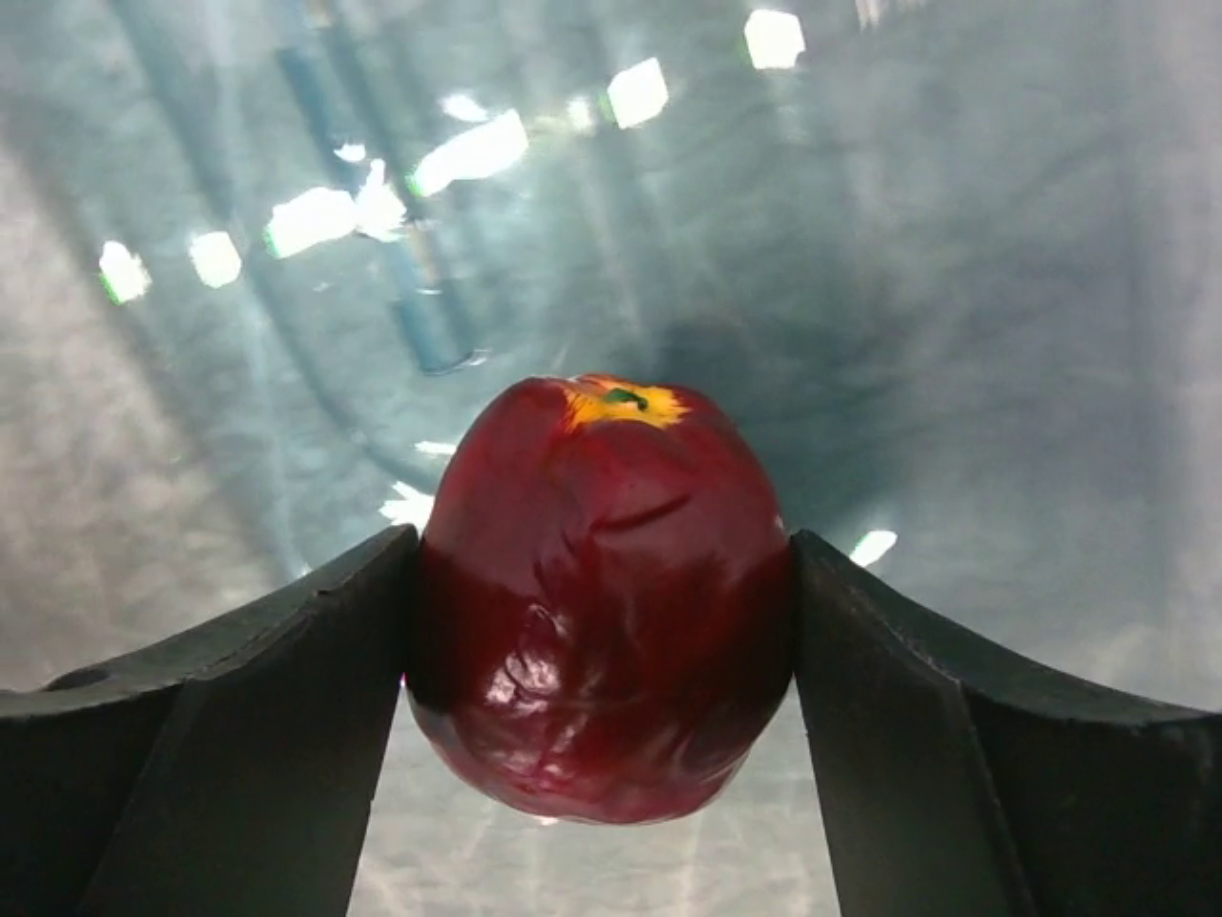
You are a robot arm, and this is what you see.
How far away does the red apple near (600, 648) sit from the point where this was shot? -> I'd say 0.113 m.
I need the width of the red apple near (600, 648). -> Around 0.064 m, I'd say.
